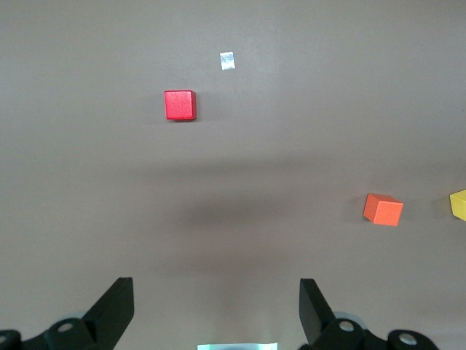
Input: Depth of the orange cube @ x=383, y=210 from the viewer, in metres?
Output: Approx. 0.548 metres.
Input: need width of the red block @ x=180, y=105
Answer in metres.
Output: Approx. 0.055 metres.
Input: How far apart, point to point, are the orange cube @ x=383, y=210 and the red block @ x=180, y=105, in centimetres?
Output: Approx. 43.2 centimetres.
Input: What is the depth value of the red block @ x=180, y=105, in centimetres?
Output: Approx. 49.4 centimetres.
